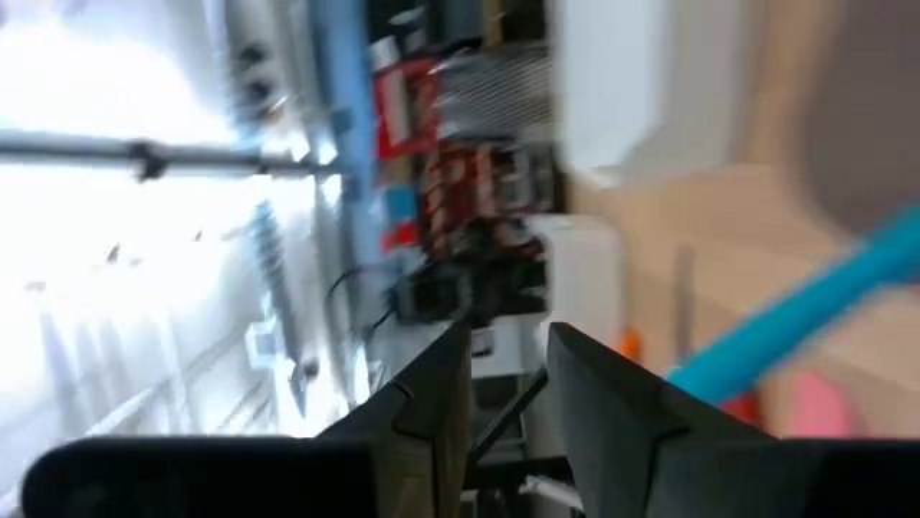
Question: Give me the side offset to the utensil at (805, 311), measured from the fingertips. (in cm) Just the number. Count left as positive.
Answer: -8.1

Question: How far must the end effector move forward until its tips are level with the utensil at (805, 311) (cm)? Just the number.
Answer: 1.6

